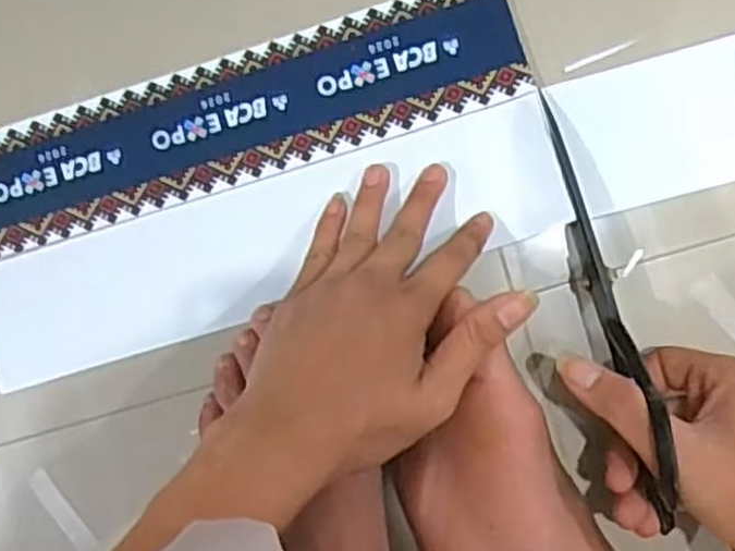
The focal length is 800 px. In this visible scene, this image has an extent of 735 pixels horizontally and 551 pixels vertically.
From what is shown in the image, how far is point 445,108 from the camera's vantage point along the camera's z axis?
44.1 cm

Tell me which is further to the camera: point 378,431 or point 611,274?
point 611,274

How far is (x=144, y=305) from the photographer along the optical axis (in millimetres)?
450

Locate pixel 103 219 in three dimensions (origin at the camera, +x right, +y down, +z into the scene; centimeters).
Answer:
(-15.1, -3.2, 45.5)

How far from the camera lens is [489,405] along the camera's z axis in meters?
0.377

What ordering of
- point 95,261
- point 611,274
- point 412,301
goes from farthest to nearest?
point 95,261 > point 611,274 > point 412,301

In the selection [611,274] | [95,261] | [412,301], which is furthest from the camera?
[95,261]

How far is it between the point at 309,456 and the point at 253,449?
24mm

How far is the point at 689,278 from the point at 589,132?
93 millimetres

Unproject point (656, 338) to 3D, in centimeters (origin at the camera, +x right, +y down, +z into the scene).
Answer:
(15.0, 3.2, 42.5)

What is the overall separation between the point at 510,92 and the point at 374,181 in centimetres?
8.8

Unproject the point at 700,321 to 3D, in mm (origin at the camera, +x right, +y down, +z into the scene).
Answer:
(174, 24, 427)

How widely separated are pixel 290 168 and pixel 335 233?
0.048 metres

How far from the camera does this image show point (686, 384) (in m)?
0.394

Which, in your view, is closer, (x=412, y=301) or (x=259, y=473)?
(x=259, y=473)

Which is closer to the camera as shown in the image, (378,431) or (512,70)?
(378,431)

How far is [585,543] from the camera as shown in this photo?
14.99 inches

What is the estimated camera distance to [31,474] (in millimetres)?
452

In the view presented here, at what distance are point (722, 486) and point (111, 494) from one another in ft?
1.005

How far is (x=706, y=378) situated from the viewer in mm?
383

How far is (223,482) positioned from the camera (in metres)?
0.326

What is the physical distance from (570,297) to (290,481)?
188 millimetres

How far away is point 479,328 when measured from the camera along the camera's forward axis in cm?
36.8
